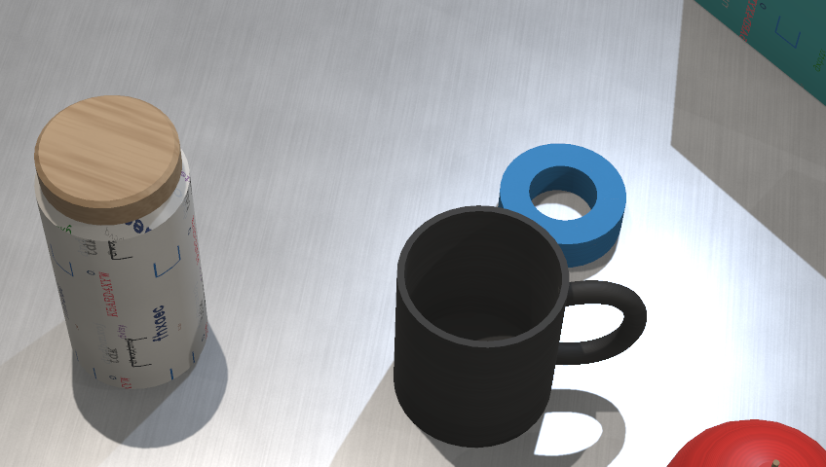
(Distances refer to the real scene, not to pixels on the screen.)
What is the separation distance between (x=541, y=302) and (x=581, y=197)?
9.7 cm

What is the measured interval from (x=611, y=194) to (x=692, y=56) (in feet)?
0.38

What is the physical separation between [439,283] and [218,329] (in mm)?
104

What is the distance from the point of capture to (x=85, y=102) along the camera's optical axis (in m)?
0.71

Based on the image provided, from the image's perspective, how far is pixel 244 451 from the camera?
0.78 metres

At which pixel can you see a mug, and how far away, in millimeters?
(489,300), 808 millimeters

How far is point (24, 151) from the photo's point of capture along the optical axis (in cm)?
87.1

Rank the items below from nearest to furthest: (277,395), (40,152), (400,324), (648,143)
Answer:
(40,152)
(400,324)
(277,395)
(648,143)

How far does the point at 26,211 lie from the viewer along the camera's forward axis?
0.85m

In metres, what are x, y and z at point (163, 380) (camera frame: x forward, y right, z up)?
(0.787, -0.109, -0.065)

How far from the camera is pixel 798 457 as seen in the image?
2.296ft

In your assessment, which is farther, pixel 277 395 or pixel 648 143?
pixel 648 143

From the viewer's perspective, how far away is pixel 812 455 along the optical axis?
2.310 feet

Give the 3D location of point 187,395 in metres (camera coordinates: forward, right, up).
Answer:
(0.793, -0.099, -0.072)

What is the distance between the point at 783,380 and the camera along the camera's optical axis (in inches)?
31.70

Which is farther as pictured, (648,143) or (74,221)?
(648,143)

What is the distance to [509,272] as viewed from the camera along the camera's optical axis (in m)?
0.79
